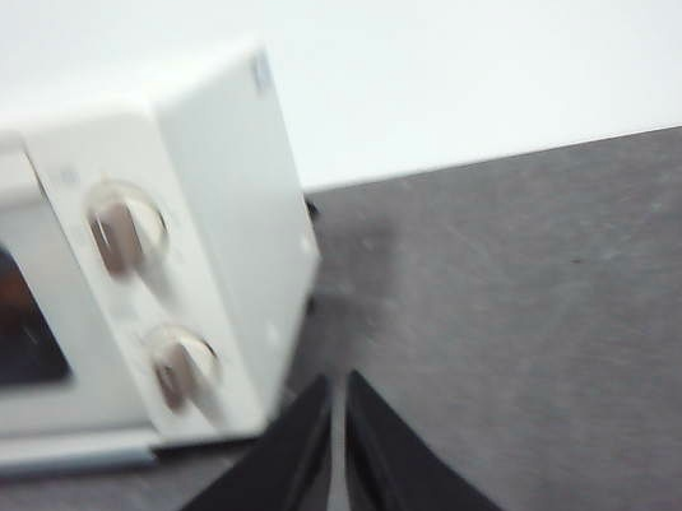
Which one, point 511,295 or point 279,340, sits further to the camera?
point 511,295

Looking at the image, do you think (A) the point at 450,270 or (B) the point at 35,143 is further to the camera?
(A) the point at 450,270

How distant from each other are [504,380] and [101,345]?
0.741 feet

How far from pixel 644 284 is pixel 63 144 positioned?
0.37 metres

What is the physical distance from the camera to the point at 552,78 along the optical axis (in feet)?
2.11

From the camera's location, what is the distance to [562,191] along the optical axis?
1.850ft

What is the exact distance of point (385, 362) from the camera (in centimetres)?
38.3

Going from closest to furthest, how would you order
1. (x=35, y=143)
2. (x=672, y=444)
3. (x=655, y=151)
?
(x=35, y=143) → (x=672, y=444) → (x=655, y=151)

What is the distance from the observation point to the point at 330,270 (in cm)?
52.3

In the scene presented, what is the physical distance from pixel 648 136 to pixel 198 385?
1.901ft

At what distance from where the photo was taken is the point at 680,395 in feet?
0.99

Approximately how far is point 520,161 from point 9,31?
623 millimetres

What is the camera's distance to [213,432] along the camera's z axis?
1.019 feet

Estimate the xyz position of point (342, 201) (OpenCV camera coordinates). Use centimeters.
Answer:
(0.2, -6.3, 67.8)

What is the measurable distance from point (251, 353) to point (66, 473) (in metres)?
0.16

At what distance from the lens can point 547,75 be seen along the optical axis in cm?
64.1

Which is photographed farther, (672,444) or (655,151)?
(655,151)

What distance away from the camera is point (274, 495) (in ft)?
0.24

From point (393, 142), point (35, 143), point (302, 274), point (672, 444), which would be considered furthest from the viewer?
point (393, 142)

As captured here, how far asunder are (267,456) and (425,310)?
0.35 metres

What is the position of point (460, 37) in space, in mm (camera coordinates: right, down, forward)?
(131, -239, 632)

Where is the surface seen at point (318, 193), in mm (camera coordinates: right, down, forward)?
(-29, -79, 727)

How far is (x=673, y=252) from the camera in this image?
0.42 m
